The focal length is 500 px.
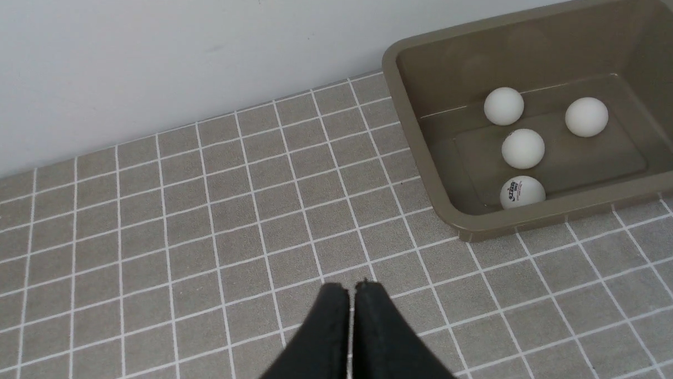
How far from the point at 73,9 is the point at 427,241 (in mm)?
389

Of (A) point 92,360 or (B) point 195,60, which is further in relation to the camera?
(B) point 195,60

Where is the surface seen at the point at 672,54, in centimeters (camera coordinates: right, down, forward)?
(33.4, -13.4, 50.1)

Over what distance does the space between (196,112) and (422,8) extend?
0.288 metres

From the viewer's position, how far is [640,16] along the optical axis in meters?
0.523

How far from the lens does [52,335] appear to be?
1.538 feet

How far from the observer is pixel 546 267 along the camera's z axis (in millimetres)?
460

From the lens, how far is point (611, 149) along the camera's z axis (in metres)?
0.519

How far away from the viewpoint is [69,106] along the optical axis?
541 mm

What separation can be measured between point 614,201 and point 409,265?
0.180 m

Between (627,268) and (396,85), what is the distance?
267 millimetres

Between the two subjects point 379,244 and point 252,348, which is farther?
point 379,244

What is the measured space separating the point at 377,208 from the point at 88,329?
11.66 inches

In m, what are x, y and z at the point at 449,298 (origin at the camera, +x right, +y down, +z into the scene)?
(0.102, 0.098, 0.452)

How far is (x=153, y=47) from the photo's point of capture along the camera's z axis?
1.683 feet

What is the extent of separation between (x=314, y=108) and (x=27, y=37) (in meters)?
0.292

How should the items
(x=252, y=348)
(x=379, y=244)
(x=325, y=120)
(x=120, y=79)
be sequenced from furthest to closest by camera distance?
1. (x=325, y=120)
2. (x=120, y=79)
3. (x=379, y=244)
4. (x=252, y=348)

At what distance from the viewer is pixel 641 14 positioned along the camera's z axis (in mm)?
521

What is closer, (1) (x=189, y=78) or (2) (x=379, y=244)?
(2) (x=379, y=244)

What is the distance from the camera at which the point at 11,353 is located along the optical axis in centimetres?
46.4

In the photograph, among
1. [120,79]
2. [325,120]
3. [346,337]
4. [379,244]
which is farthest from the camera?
[325,120]

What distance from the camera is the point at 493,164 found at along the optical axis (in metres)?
0.523

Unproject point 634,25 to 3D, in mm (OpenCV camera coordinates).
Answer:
(313, -172, 531)
